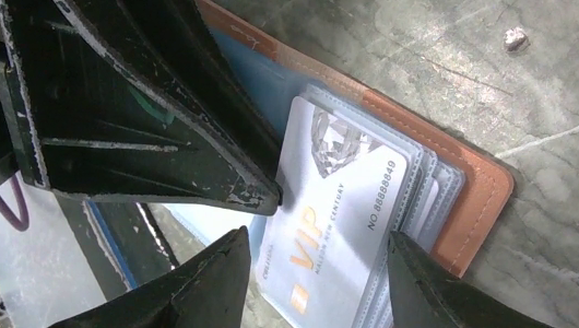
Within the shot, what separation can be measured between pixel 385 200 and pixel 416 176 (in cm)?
1.4

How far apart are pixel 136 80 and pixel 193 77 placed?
3.2cm

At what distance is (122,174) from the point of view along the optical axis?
178mm

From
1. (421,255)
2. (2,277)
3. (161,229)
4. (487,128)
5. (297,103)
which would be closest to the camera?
(421,255)

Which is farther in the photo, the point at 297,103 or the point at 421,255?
the point at 297,103

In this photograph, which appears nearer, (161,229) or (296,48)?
(296,48)

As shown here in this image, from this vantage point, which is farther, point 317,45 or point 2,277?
point 2,277

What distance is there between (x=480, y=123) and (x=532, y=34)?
28 mm

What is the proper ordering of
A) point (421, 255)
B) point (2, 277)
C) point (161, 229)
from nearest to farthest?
point (421, 255) → point (161, 229) → point (2, 277)

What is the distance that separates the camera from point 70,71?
158 mm

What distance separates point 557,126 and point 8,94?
0.157 m

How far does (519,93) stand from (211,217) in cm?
15.5

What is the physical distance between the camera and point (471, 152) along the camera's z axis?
0.136m

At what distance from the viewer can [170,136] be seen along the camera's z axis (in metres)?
0.164

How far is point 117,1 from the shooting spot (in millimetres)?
144

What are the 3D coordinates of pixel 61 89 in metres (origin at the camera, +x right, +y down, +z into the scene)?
(-0.072, -0.024, 0.158)

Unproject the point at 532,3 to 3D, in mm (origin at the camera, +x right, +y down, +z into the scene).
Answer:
(63, -42, 119)

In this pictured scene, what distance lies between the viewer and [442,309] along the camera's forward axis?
0.080 meters

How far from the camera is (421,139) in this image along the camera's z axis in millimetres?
149

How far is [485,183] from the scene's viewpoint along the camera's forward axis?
0.436ft

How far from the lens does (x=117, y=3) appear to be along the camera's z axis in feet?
0.470

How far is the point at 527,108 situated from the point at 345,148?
57 millimetres

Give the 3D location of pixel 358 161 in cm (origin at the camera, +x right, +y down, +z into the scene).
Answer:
(2.3, -0.1, 15.3)
